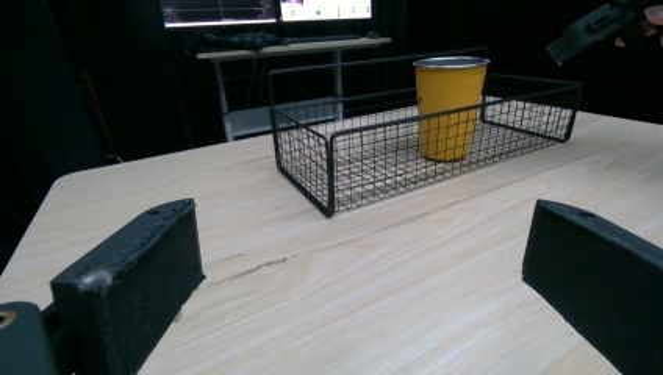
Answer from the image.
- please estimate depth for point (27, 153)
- 134.1 cm
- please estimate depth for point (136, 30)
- 153.2 cm
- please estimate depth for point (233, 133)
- 207.9 cm
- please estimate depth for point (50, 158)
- 138.0 cm
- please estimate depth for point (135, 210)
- 35.4 cm
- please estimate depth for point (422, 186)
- 36.3 cm
